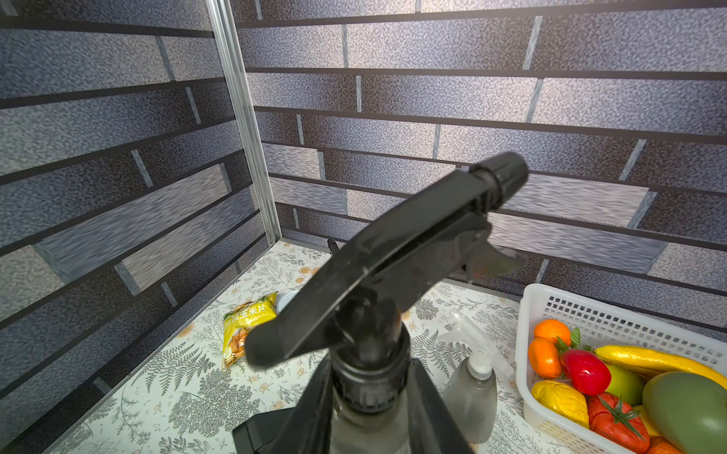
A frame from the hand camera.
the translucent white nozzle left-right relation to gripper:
Right.
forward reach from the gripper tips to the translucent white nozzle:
6.5 in.
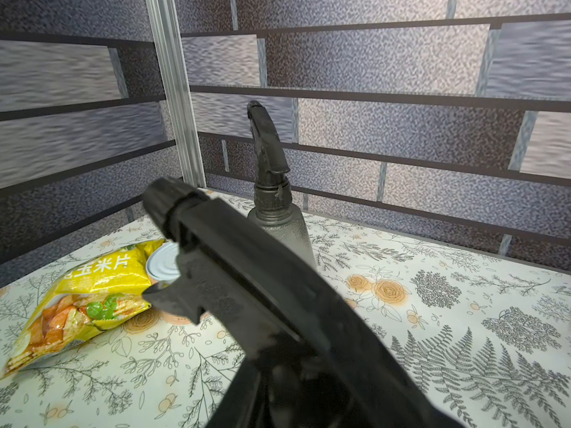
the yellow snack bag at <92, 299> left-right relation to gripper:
Left.
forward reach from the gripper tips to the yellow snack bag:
5.1 in.
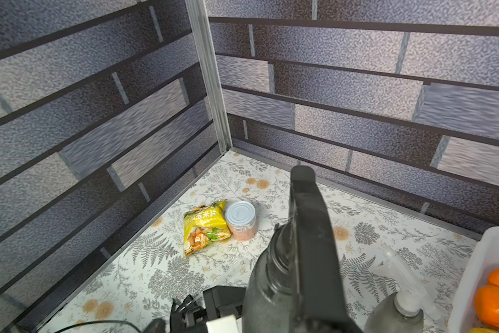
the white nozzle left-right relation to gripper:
Right.
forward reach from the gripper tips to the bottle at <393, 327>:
7.5 in.
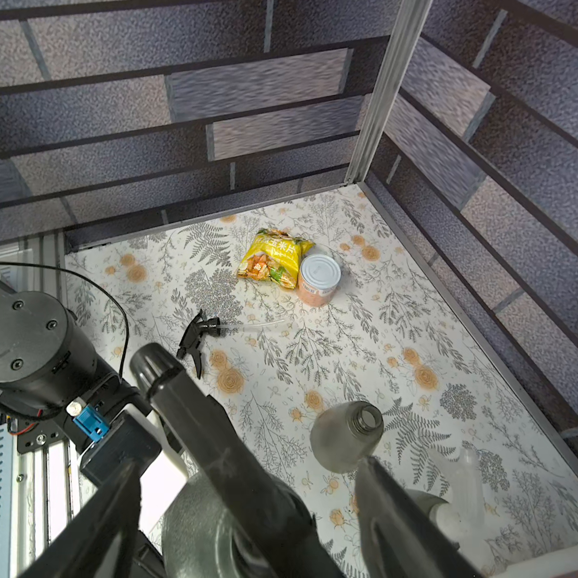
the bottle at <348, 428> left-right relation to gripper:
Right.
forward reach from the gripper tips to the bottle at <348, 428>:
8.5 in.
